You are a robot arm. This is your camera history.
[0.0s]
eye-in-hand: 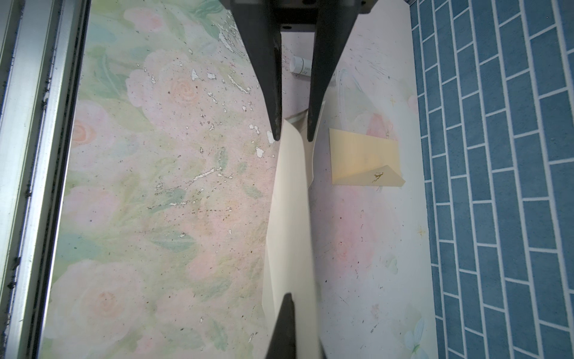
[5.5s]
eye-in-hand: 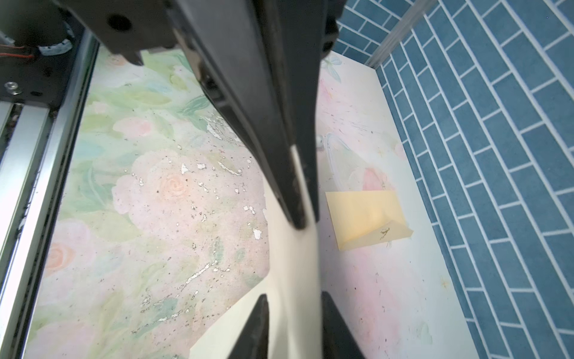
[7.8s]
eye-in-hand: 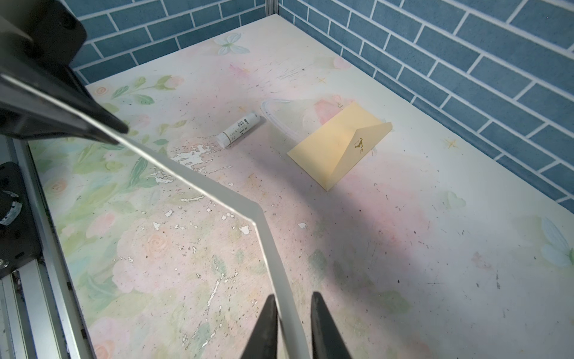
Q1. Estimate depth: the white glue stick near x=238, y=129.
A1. 405 mm

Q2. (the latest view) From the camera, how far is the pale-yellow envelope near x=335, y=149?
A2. 421 mm

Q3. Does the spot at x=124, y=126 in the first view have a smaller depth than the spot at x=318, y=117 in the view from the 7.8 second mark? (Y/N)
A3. Y

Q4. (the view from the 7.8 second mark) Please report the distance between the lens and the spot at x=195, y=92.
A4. 481 mm

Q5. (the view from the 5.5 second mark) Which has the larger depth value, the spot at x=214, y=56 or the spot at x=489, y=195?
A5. The spot at x=489, y=195

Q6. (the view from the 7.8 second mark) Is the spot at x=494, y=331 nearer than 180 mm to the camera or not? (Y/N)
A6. N

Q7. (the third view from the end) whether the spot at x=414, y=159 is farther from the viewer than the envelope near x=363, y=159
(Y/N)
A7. Y

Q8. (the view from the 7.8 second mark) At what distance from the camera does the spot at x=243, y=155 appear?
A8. 402 mm

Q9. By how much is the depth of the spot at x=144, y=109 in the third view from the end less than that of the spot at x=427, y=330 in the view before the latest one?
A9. 134 mm

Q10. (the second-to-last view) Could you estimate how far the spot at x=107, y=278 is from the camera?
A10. 225 mm

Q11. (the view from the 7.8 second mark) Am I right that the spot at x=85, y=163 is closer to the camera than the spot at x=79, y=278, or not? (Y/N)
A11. N

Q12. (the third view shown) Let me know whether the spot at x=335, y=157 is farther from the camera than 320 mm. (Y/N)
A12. Y

